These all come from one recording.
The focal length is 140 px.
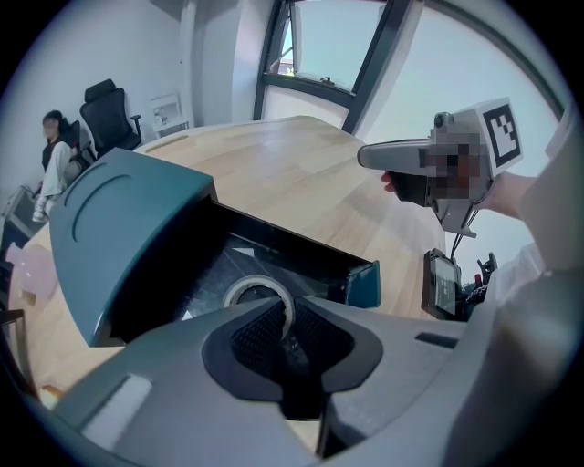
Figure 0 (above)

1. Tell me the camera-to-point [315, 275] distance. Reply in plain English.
About 144mm.
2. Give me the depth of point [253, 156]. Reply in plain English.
I'd estimate 260mm.
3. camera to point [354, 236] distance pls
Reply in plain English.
196mm from the camera.
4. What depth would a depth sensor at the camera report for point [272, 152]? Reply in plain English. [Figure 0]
Point [272, 152] sits about 285mm away.
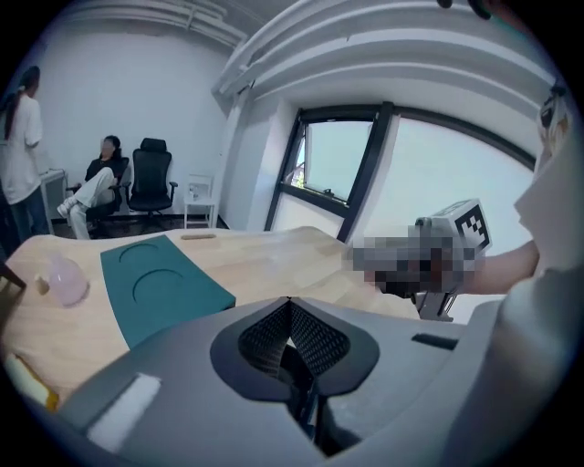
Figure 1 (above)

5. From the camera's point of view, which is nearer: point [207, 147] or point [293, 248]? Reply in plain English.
Point [293, 248] is nearer the lens.
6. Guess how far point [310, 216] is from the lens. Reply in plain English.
It's roughly 1347mm from the lens.
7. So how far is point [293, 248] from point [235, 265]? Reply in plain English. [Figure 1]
Roughly 259mm in a straight line.
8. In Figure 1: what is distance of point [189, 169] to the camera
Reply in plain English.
1684mm or so.
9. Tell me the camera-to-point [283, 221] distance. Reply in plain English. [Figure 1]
1624mm, roughly.
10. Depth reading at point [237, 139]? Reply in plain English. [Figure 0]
Around 292mm.
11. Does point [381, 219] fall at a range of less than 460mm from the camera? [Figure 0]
Yes.
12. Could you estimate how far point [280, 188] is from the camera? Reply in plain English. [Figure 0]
It's 220mm away.
